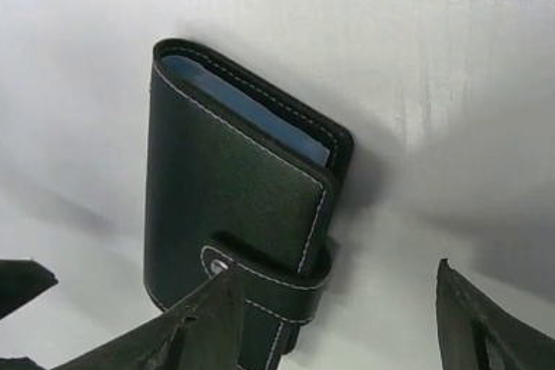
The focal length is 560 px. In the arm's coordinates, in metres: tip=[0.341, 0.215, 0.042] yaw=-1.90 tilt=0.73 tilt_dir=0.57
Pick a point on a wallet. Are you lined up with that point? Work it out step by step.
Wallet: at (248, 165)
Going straight down, the gripper lands at: (391, 241)
Error right in the picture ≈ -0.035 m
Error up in the picture ≈ 0.024 m
Picture right, in the arm's axes = (cos(yaw), sin(yaw)) = (cos(-1.90), sin(-1.90)) = (-0.323, -0.946)
Picture up, in the arm's axes = (-sin(yaw), cos(yaw)) = (0.946, -0.323)
Move = error right · picture right + error up · picture up = -0.035 · (-0.323, -0.946) + 0.024 · (0.946, -0.323) = (0.034, 0.025) m
New position = tip + move = (0.341, 0.215) + (0.034, 0.025) = (0.375, 0.240) m
Distance to move = √(0.034² + 0.025²) = 0.042 m
Lined up (within 0.02 m)? 0.042 ≥ 0.02, so no
